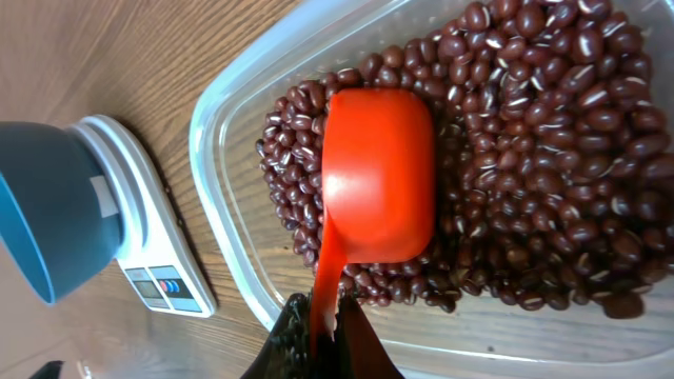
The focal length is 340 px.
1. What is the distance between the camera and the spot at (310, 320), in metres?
Somewhere near 0.075 m.
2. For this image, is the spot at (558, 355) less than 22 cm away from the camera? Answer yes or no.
Yes.
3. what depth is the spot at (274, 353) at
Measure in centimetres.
The depth is 6.2 cm.
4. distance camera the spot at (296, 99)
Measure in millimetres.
About 125 mm from the camera.
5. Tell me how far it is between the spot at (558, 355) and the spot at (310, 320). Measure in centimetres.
Roughly 13.7 cm.
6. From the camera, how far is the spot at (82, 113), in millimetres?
385 mm.
